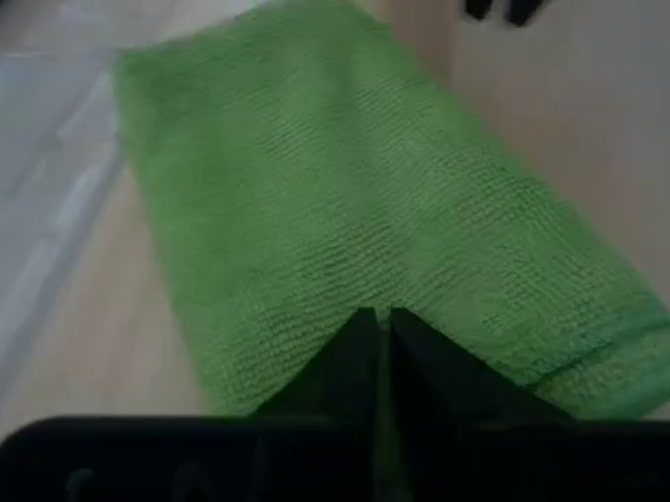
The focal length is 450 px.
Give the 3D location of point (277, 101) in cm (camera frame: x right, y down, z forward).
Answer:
(-1.7, -4.5, 13.7)

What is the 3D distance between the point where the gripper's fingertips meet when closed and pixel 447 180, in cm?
4.2

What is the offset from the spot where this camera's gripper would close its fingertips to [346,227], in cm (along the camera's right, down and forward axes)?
(-1.1, -2.6, 0.5)

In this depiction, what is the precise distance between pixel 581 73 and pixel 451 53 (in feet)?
0.157

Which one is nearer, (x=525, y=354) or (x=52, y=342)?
(x=525, y=354)

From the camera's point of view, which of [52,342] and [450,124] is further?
[52,342]

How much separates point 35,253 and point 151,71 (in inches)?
3.24

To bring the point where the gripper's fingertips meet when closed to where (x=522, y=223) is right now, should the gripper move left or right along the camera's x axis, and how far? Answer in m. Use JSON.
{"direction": "right", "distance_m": 0.031}

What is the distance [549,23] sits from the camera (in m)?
0.173

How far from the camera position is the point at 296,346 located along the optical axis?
3.93 inches

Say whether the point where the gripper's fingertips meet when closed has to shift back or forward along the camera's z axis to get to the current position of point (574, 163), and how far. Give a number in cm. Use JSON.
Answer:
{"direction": "forward", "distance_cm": 2.9}

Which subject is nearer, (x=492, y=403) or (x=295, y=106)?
(x=492, y=403)

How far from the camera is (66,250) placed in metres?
0.167

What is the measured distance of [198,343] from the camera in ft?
0.349

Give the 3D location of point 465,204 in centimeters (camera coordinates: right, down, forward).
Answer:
(3.2, -1.2, 11.1)

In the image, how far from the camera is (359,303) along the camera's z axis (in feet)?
0.342

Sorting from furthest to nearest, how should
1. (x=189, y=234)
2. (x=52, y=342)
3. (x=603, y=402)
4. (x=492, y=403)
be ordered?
(x=52, y=342)
(x=189, y=234)
(x=603, y=402)
(x=492, y=403)

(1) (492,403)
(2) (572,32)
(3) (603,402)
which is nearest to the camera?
(1) (492,403)

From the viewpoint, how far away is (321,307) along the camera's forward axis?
0.342ft

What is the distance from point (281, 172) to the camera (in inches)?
4.94

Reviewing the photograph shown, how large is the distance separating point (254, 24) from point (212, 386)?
11.4 cm

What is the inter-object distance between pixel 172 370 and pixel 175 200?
0.049 m

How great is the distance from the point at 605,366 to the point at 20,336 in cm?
17.1

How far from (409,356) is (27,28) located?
303mm

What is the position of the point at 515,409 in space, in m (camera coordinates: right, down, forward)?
(0.024, 0.021, 0.060)

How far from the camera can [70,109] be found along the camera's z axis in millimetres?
212

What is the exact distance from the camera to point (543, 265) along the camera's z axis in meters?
0.100
